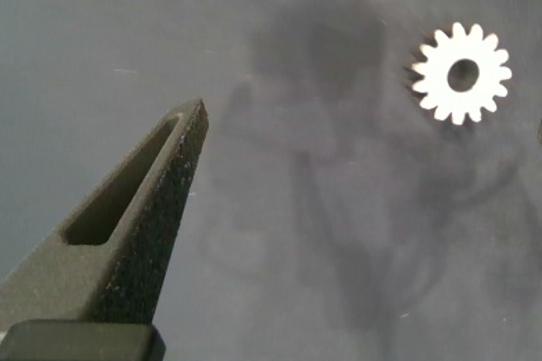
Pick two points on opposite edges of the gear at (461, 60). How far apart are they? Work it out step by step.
True size ≈ 4.3 cm
Edge pixels: (461, 25), (461, 123)
Apparent size = 123 - 25 = 98 px
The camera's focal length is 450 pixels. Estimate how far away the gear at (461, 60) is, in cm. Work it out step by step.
Depth = focal length · true size / apparent size = 450 · 4.3 / 98 = 19.7 cm
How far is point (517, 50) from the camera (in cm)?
21.8
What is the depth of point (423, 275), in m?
0.24
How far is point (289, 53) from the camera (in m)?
0.21
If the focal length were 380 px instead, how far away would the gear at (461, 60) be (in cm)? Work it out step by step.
Depth = focal length · true size / apparent size = 380 · 4.3 / 98 = 16.7 cm
